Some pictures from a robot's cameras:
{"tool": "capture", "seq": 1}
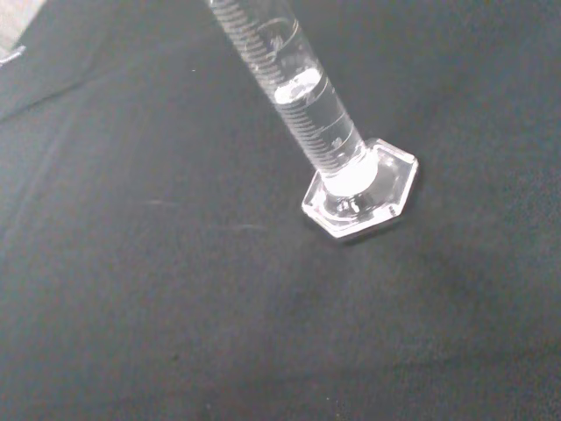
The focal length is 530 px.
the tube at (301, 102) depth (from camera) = 22.3 cm.
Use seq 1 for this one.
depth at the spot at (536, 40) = 28.4 cm.
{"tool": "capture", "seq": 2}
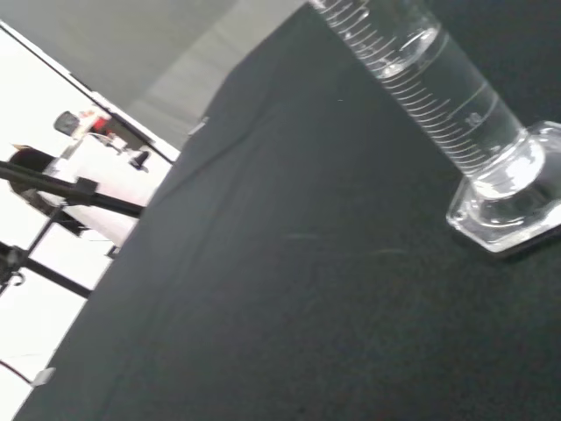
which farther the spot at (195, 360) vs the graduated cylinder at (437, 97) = The spot at (195, 360).
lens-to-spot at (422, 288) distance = 21.7 cm.
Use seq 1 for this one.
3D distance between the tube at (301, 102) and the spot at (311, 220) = 7.8 cm.
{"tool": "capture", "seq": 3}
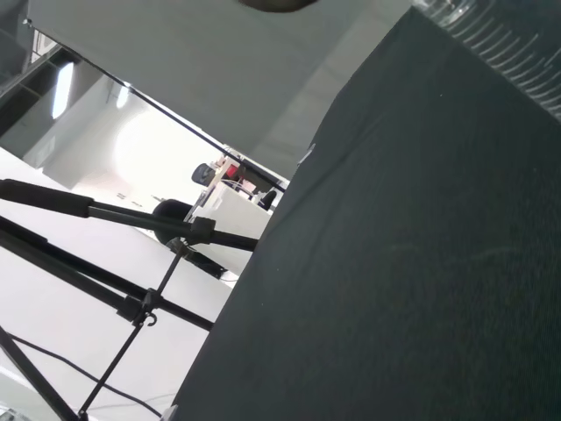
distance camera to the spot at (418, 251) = 26.4 cm.
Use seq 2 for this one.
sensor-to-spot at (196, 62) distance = 199.8 cm.
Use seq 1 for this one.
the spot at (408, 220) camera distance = 25.1 cm.
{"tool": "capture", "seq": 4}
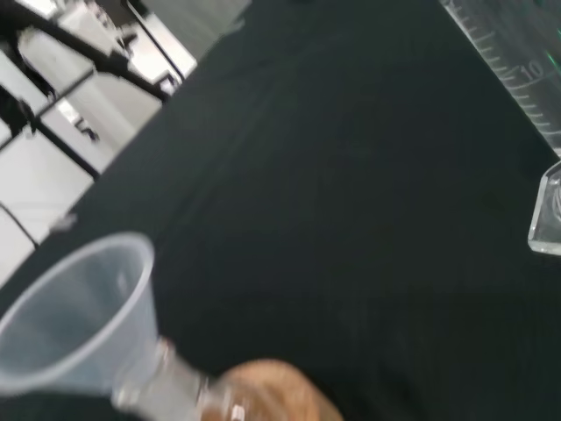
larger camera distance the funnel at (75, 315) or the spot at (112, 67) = The spot at (112, 67).
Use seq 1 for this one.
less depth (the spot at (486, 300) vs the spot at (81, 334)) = The spot at (486, 300).
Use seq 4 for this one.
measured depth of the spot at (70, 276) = 19.6 cm.
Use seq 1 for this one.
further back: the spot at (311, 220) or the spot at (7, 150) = The spot at (7, 150).
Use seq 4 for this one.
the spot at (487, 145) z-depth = 32.1 cm.
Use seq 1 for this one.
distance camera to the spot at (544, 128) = 24.7 cm.
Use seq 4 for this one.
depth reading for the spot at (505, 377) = 21.6 cm.
